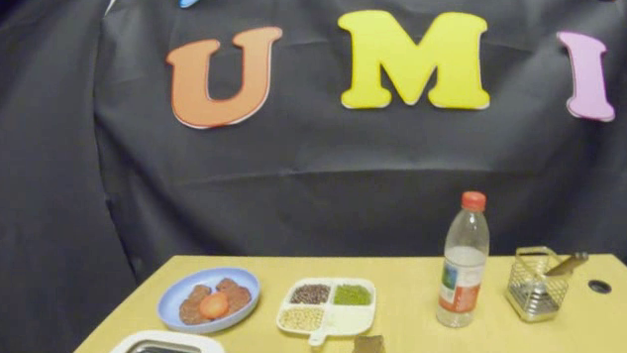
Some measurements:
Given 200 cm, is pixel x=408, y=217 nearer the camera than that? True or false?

true

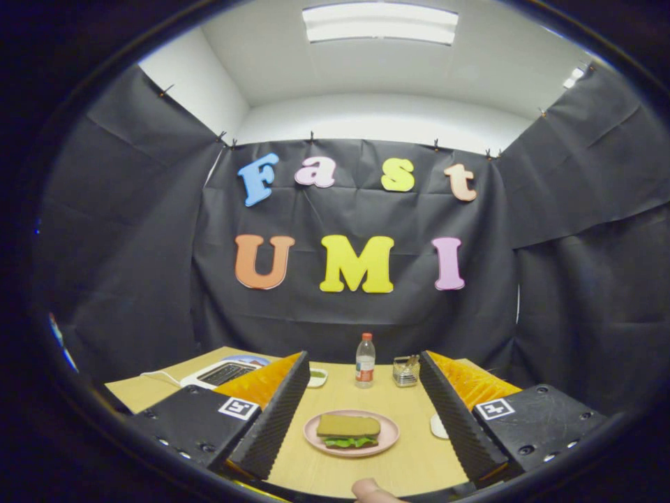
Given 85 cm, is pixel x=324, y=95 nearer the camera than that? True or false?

false

